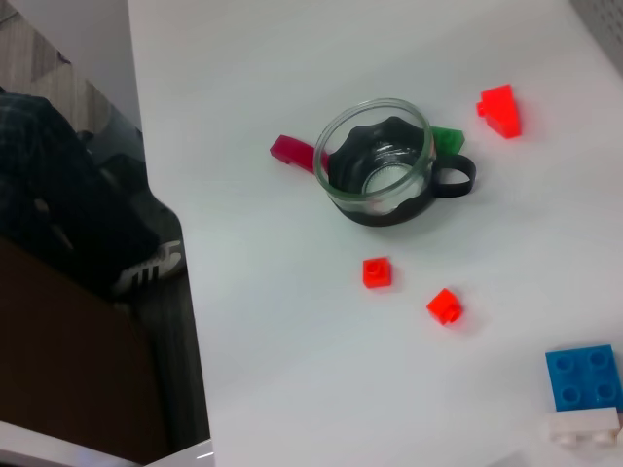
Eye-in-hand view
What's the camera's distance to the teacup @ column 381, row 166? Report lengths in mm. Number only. 405
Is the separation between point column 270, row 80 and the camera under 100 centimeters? yes
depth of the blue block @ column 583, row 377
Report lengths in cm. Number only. 28.7
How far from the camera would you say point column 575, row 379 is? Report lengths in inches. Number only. 11.3
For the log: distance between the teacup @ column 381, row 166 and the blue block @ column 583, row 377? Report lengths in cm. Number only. 18.6
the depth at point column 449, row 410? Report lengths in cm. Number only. 31.4
